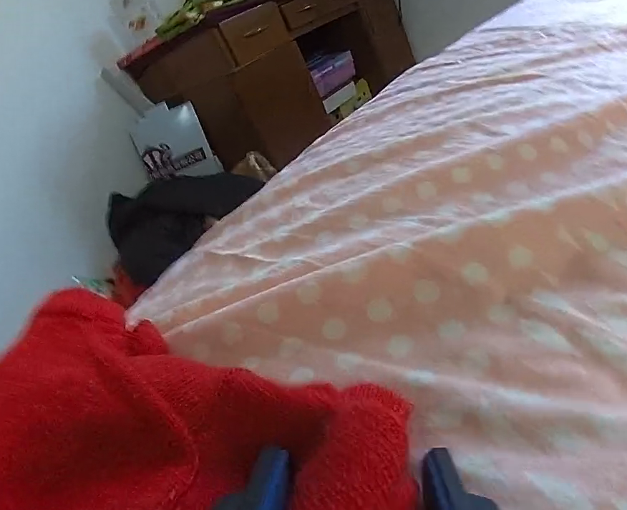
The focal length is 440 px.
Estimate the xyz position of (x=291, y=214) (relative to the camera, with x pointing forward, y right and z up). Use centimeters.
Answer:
(23.7, -1.2, 2.2)

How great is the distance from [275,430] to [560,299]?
0.09 metres

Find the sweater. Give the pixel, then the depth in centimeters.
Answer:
(119,462), 12.0 centimeters

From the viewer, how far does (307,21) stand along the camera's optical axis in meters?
1.45

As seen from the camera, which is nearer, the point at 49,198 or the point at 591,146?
the point at 591,146

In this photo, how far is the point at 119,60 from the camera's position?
147.3cm

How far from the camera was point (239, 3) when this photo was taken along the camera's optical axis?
1.22m

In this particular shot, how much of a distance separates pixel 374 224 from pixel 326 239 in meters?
0.02

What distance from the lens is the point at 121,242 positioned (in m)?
1.47

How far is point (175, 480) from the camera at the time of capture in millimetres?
111

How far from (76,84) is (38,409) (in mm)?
1663

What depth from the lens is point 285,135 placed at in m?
1.46

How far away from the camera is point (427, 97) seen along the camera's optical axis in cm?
31.8

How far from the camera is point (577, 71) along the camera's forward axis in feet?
0.84

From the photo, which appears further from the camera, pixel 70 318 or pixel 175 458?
pixel 70 318

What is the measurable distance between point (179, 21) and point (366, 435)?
140.2cm

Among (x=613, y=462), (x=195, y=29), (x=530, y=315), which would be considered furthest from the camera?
(x=195, y=29)

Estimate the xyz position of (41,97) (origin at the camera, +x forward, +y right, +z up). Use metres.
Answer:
(1.300, -0.973, 0.616)
